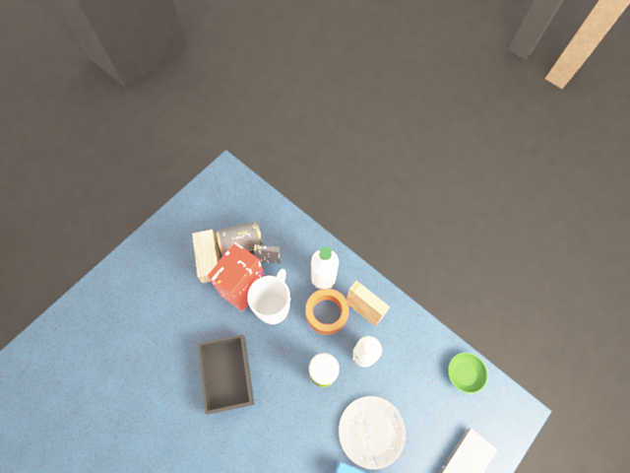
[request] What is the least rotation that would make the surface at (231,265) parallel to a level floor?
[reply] approx. 0 degrees
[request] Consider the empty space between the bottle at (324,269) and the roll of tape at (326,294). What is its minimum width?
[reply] approx. 1.0 centimetres
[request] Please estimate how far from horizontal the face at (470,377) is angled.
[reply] approx. 1 degree
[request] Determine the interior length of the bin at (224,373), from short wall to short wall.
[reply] approx. 15.1 centimetres
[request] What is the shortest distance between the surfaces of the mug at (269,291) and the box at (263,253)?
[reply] approx. 4.2 centimetres
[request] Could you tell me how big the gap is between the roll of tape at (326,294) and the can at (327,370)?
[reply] approx. 6.3 centimetres
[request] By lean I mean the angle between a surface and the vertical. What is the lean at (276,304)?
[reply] approx. 90 degrees
